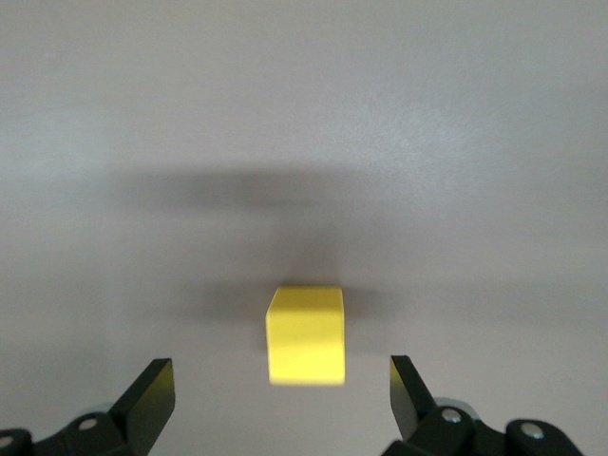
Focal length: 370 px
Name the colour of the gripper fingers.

Black

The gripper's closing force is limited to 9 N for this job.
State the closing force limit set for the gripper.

9 N

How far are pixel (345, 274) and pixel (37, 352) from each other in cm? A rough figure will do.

About 26 cm.

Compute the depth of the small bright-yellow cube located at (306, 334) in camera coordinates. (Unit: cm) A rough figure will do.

It's roughly 23 cm from the lens.

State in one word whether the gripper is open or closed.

Open

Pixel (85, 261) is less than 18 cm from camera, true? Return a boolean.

False

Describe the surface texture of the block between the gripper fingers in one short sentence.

The block looks smooth and plain, with no visible markings.

